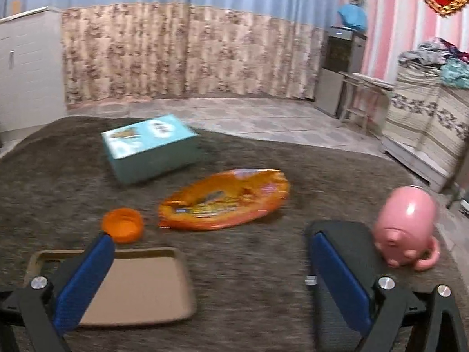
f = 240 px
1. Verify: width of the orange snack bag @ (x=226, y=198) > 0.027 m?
Yes.
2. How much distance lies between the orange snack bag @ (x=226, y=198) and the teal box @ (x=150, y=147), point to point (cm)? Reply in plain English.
The actual distance between the orange snack bag @ (x=226, y=198) and the teal box @ (x=150, y=147) is close to 11 cm.
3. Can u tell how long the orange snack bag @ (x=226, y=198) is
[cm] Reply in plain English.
The physical length of the orange snack bag @ (x=226, y=198) comes to roughly 15 cm.
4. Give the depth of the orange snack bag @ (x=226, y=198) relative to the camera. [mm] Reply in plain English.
The orange snack bag @ (x=226, y=198) appears at a camera distance of 272 mm.
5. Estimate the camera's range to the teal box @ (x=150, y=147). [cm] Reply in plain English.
The depth of the teal box @ (x=150, y=147) is 28 cm.
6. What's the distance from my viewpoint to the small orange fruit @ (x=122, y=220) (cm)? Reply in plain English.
The small orange fruit @ (x=122, y=220) appears at a camera distance of 23 cm.
